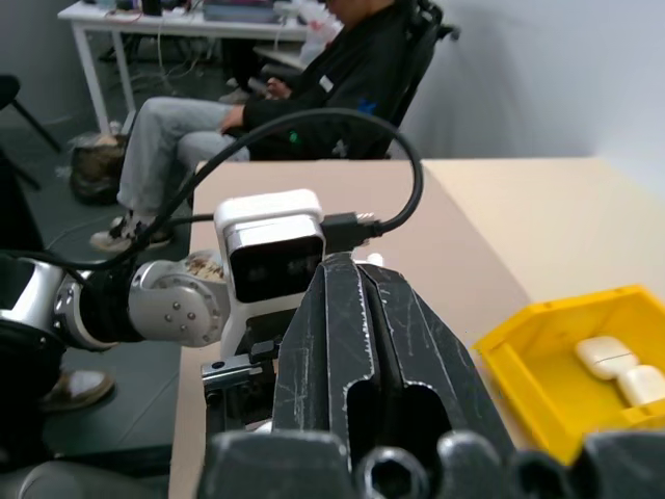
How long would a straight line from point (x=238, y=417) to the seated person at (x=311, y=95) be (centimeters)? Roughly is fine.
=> 99 centimeters.
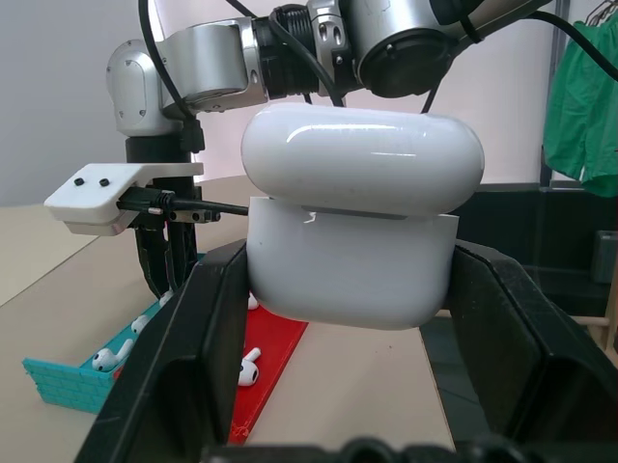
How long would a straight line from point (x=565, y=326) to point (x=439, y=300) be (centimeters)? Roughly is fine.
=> 3 centimeters.
